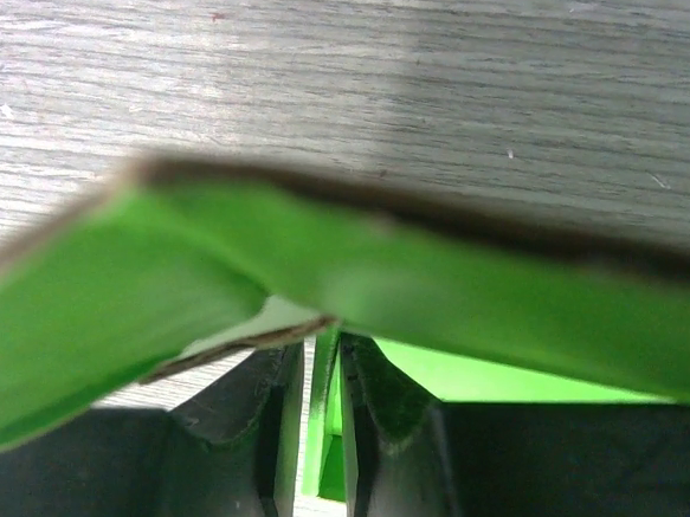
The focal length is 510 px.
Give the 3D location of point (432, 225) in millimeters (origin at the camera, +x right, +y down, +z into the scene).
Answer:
(22, -8, 132)

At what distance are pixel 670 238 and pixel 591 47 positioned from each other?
52 millimetres

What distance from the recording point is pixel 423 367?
153 millimetres

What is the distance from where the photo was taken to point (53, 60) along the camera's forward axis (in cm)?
12.3

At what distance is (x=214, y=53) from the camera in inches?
4.67

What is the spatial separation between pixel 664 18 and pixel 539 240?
0.054 meters

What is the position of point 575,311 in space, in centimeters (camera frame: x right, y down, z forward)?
(6.0, 1.4, 13.6)

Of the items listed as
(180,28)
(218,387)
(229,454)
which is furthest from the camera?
(180,28)

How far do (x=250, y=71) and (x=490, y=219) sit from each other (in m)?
0.069

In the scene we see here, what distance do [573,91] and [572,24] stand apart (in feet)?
0.045

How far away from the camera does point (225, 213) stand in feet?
0.437

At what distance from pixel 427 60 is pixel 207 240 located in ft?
0.231

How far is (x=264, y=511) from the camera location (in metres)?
0.067

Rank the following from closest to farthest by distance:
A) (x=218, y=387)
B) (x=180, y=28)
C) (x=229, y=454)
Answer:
(x=229, y=454) → (x=218, y=387) → (x=180, y=28)

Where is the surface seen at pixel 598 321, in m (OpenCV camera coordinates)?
(0.067, 0.017, 0.136)

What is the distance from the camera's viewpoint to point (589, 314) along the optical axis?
13.5cm

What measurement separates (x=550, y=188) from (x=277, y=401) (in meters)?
0.084

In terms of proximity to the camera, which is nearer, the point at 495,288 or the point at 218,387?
the point at 218,387

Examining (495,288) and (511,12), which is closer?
(511,12)

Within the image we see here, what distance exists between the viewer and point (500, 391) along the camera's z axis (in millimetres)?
153

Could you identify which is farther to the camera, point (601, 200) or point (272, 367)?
point (601, 200)

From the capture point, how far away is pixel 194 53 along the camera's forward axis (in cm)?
11.9

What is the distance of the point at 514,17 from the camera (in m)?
0.109
